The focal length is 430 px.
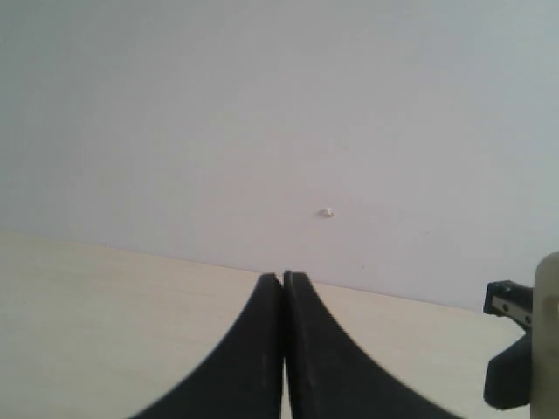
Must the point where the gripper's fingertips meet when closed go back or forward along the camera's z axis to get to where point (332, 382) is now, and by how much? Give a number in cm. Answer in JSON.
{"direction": "back", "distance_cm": 5.2}

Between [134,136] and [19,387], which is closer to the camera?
[19,387]

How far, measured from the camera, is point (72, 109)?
0.729 meters

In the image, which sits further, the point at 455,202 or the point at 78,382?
the point at 455,202

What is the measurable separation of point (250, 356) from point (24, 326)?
0.564 m

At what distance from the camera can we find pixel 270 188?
76.5cm

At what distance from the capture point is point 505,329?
2.481 feet

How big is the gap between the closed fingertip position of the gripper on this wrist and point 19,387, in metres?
0.439

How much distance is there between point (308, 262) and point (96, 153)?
425 millimetres

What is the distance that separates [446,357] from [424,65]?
0.450 meters

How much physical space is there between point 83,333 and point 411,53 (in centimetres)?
62.3

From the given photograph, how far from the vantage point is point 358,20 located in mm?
678

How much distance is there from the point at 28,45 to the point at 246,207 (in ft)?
1.450

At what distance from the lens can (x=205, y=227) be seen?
0.788 metres

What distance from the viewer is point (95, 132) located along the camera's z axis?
2.428 feet

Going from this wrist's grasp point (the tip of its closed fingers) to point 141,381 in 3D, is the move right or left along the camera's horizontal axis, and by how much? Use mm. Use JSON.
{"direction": "left", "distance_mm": 152}

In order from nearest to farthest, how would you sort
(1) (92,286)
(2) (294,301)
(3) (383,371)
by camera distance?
(3) (383,371), (2) (294,301), (1) (92,286)

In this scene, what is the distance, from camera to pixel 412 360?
0.606 meters

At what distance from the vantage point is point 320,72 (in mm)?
705

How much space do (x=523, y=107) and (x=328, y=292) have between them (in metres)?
0.449

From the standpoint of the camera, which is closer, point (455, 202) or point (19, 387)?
point (19, 387)

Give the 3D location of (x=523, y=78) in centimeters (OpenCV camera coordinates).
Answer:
(39.5, -17.9, 69.9)

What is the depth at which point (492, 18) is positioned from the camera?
2.211ft

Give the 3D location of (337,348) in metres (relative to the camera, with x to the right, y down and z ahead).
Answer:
(0.011, 0.029, 0.078)

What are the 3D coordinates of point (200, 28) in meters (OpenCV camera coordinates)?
(-0.123, -0.257, 0.687)

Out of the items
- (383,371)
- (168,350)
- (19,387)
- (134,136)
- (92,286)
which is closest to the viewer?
(383,371)

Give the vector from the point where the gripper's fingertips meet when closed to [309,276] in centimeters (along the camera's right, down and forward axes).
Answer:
(5.8, 13.1, 69.0)
